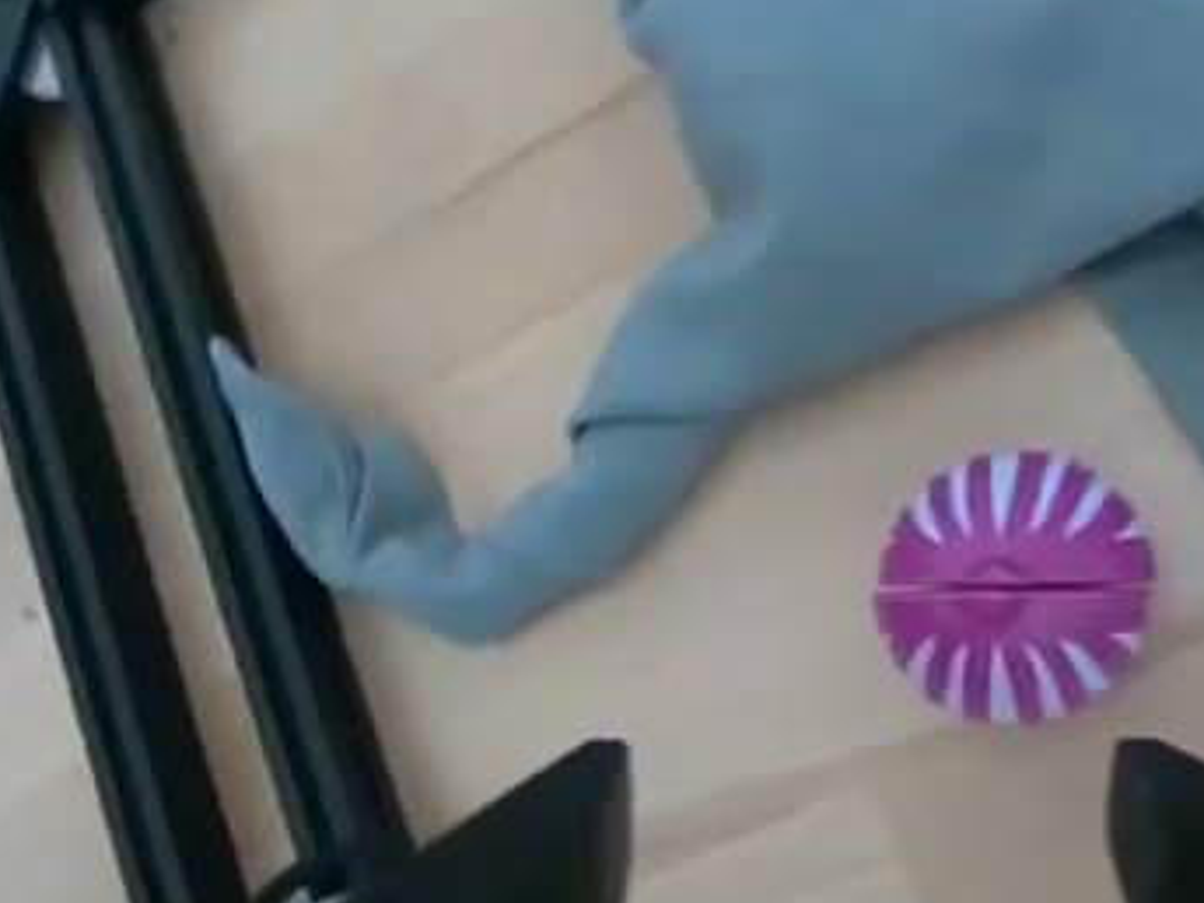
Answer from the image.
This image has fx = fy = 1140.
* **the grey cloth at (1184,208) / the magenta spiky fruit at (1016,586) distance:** 8.4 cm
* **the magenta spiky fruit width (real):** 5.2 cm
